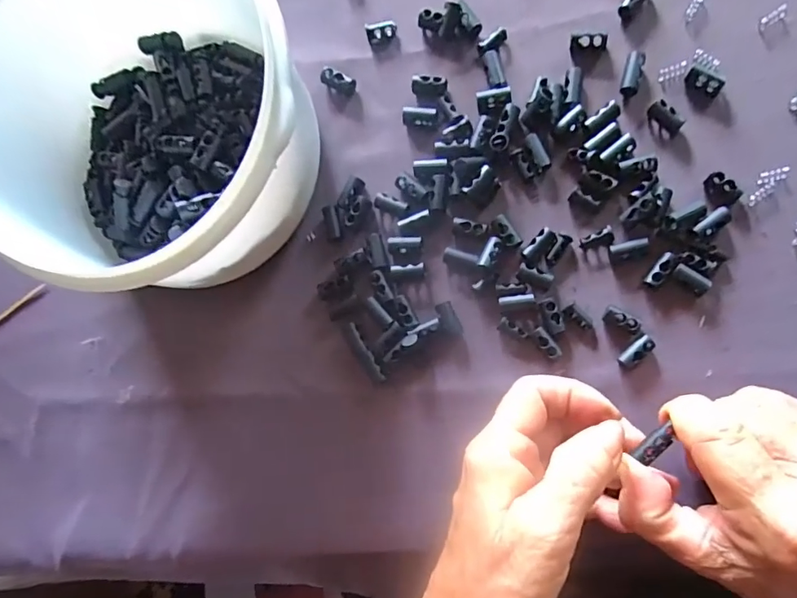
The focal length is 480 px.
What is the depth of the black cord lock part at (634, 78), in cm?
23.9
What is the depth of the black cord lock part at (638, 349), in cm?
23.7
